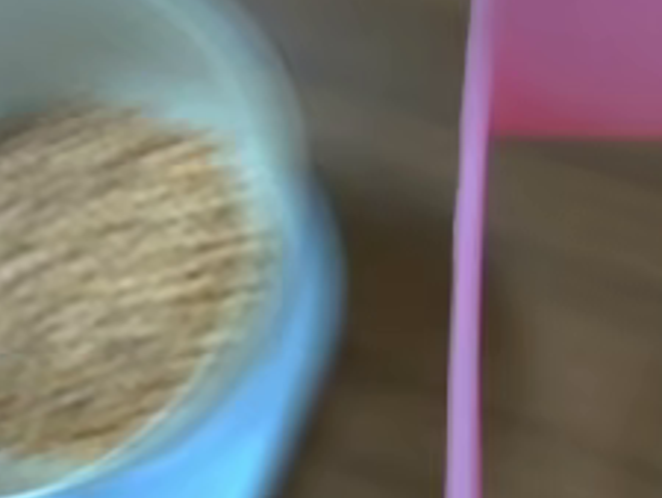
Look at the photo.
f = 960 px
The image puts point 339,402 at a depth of 348 millimeters.
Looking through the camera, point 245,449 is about 327 millimeters away.
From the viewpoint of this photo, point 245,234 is 329 millimeters away.
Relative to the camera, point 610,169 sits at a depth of 355 millimeters.
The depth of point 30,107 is 352 millimeters.
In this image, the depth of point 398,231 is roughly 365 millimeters.
